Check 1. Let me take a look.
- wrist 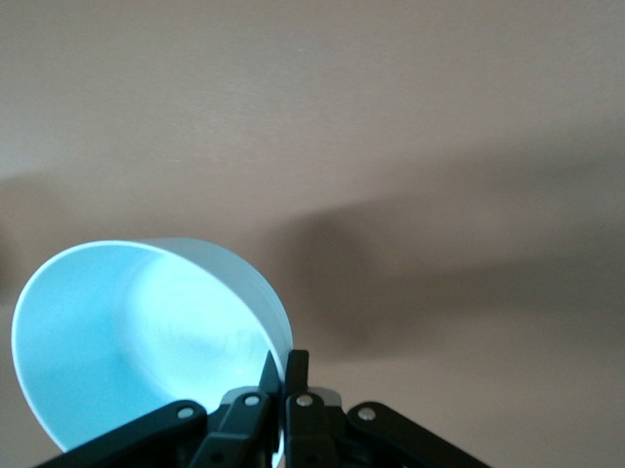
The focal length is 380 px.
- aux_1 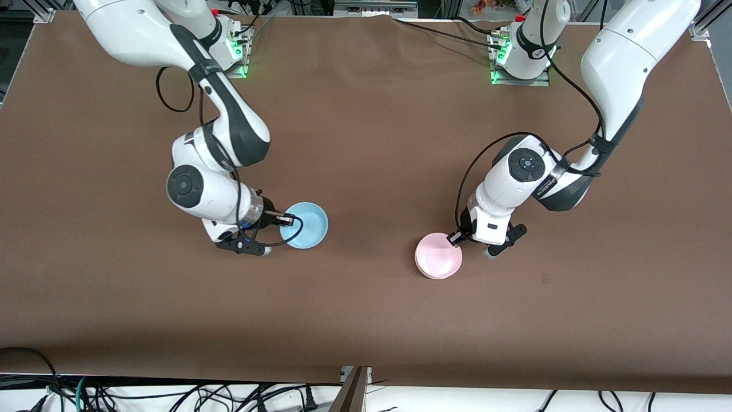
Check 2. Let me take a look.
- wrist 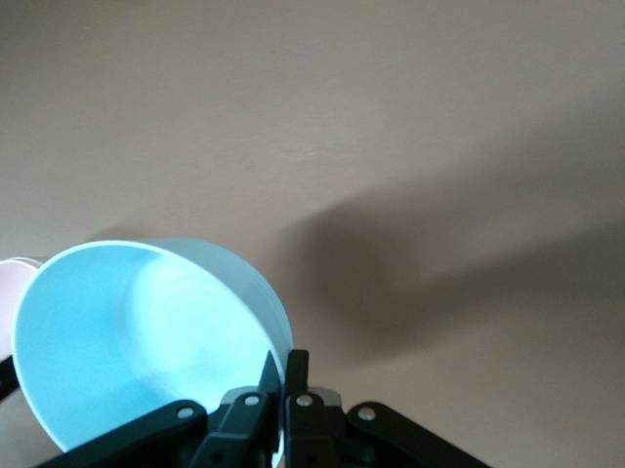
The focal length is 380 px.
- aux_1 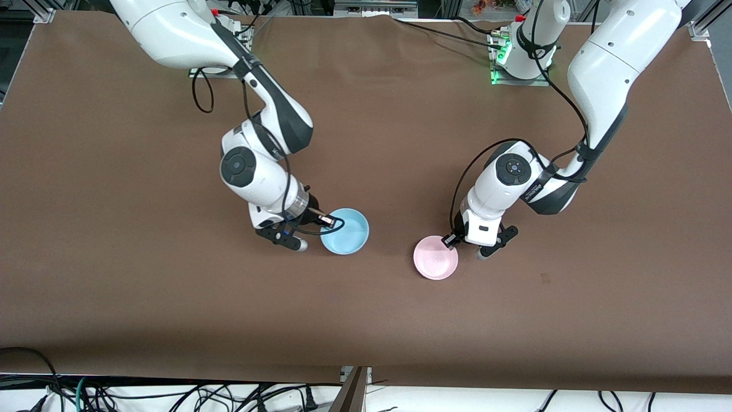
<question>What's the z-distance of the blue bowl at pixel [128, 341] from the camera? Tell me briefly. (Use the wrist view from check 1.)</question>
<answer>Somewhere near 19.0 cm.</answer>
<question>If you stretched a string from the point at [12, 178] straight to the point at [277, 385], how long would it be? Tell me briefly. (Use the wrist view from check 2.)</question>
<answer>My estimate is 38.5 cm.</answer>
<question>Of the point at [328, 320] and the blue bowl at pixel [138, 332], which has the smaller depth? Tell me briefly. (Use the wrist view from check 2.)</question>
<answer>Closer: the blue bowl at pixel [138, 332]</answer>
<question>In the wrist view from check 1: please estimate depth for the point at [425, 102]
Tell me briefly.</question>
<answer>Estimated at 23.9 cm.</answer>
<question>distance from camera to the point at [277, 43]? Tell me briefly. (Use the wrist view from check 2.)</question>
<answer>It's roughly 26.0 cm from the lens.</answer>
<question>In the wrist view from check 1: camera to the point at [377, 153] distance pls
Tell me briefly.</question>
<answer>It's about 25.3 cm away.</answer>
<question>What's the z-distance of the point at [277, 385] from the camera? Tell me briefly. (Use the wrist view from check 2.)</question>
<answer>Maybe 13.1 cm.</answer>
